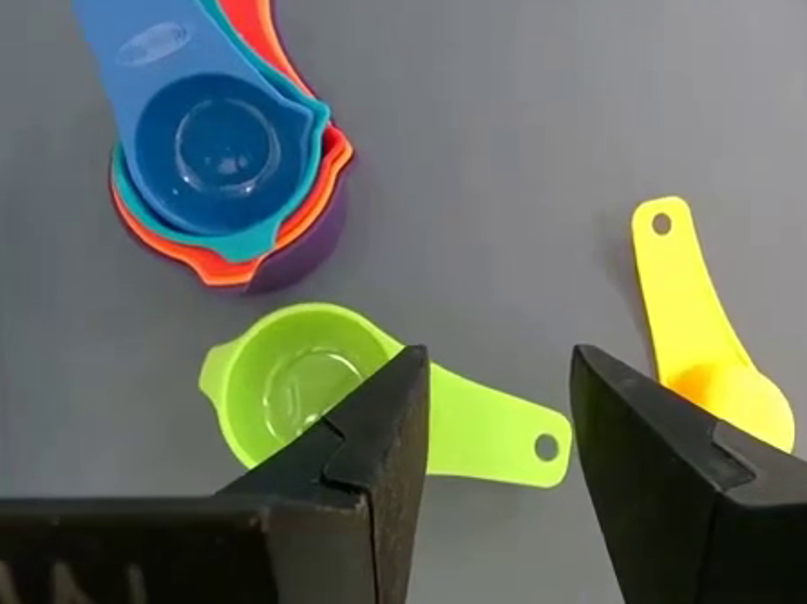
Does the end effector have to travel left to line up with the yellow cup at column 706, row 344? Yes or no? No.
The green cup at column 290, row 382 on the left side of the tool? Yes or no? Yes.
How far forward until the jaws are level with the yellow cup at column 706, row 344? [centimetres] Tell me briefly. 13.8 centimetres forward.
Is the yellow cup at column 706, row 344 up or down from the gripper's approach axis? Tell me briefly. Go down.
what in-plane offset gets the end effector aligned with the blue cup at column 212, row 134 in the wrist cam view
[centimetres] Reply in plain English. Needs 9.6 centimetres to the left and 3.0 centimetres up to point at the blue cup at column 212, row 134.
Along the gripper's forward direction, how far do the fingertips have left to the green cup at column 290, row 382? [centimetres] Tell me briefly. 11.2 centimetres in the pointing direction.
